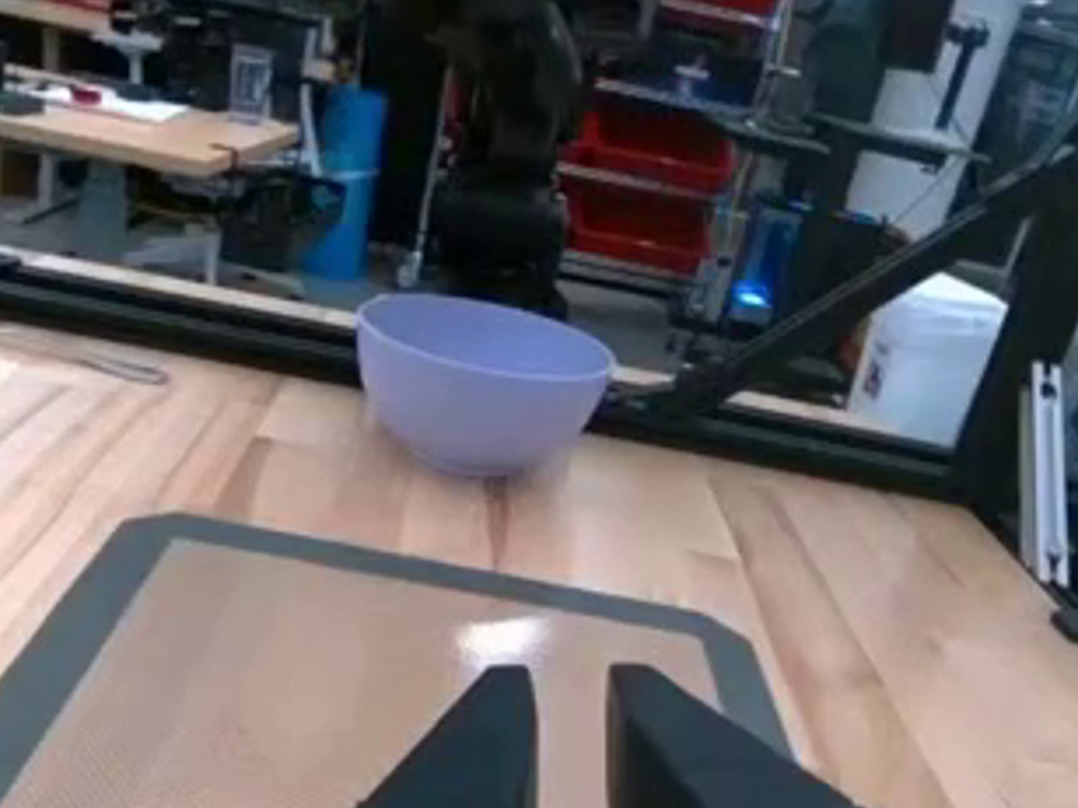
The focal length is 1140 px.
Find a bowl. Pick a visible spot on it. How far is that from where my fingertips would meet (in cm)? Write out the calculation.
Where the fingertips would meet: pixel (580, 726), depth ~ 11.0 cm
Bowl: pixel (484, 376), depth ~ 59.9 cm
Ahead = object depth - fingertip depth = 59.9 - 11.0 = 48.9 cm
Right of the fingertips ~ -0.5 cm
Down from the fingertips ~ -9.9 cm
Straight-line distance = sqrt(ahead**2 + right**2 + down**2) = sqrt(48.9**2 + (-0.5)**2 + (-9.9)**2) = 49.9 cm
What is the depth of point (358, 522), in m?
0.568
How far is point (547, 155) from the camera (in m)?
0.669
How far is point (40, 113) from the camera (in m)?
1.908
